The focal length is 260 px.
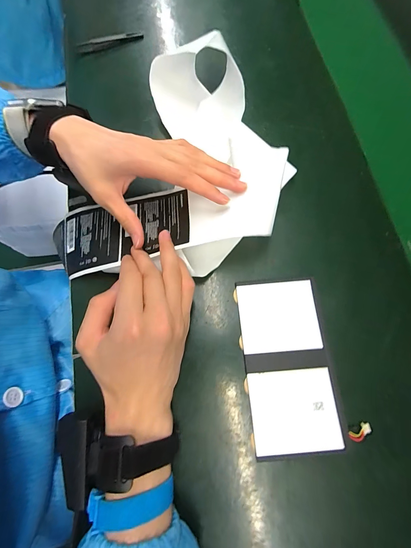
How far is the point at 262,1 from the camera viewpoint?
425 mm

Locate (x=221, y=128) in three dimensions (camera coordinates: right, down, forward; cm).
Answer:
(2.0, -18.0, 31.7)

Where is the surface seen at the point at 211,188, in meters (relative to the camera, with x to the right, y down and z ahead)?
(0.005, -0.081, 0.242)

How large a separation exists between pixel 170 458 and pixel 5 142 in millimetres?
342

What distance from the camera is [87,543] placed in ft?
0.621

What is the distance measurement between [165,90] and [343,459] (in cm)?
47.4

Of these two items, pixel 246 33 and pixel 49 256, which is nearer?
pixel 246 33

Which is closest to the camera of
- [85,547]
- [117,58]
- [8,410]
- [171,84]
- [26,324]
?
[85,547]

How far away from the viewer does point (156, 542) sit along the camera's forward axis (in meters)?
0.185

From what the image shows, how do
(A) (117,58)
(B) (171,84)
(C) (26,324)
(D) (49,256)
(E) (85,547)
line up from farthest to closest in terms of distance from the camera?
1. (D) (49,256)
2. (A) (117,58)
3. (B) (171,84)
4. (C) (26,324)
5. (E) (85,547)

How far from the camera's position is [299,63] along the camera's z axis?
0.384 meters

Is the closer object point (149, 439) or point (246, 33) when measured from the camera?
point (149, 439)

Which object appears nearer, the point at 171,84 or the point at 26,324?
the point at 26,324

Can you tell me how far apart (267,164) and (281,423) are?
0.864ft

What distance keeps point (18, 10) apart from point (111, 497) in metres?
0.660

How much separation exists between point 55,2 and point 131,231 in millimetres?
540

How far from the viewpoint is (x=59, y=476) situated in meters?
0.299

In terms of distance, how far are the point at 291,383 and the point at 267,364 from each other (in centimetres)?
3.0

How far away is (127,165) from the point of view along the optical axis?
9.21 inches

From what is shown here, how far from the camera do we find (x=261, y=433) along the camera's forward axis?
0.804 feet

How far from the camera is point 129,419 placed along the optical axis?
0.680 feet

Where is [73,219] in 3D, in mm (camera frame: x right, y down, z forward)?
(-163, -67, 314)

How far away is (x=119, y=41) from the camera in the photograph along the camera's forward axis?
1.316 ft
